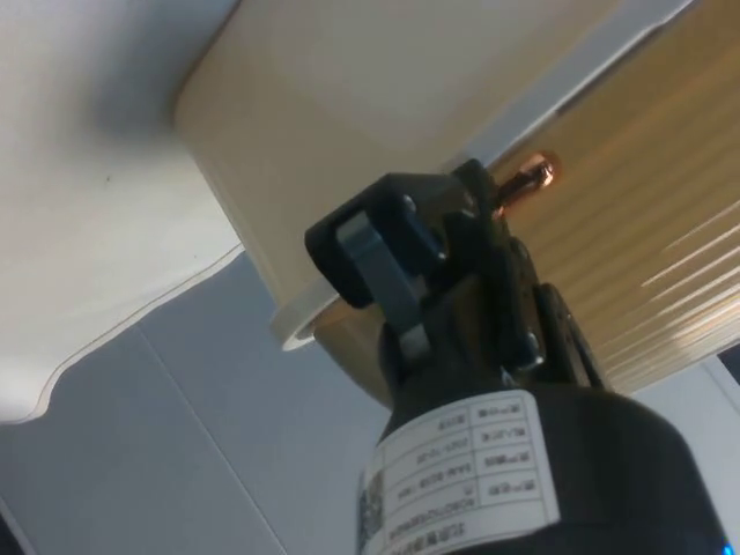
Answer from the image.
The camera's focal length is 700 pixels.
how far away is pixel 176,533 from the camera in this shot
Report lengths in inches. Somewhere near 51.5in.
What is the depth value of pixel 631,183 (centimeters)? Somewhere near 25.4cm.
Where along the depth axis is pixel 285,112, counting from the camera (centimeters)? The depth is 31.4cm.
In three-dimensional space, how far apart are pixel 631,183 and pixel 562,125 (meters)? Around 0.033m.
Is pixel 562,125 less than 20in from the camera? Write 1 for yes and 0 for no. 1
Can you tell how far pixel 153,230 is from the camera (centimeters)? Looks like 50.3cm.
